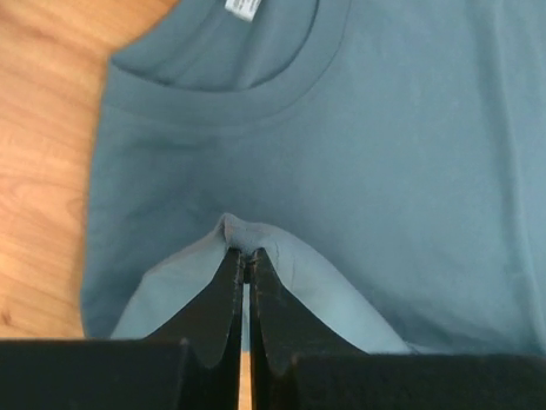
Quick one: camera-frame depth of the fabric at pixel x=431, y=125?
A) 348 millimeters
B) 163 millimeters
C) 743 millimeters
A)
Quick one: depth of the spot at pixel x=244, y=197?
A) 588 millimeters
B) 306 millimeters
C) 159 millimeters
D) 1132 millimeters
B)
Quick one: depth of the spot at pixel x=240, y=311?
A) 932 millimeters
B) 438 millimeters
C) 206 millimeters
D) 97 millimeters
D)
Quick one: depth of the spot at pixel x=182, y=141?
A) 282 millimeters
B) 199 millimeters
A)
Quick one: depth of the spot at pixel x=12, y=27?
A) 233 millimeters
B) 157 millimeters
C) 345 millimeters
A)
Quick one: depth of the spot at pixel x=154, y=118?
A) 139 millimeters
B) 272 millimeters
B)
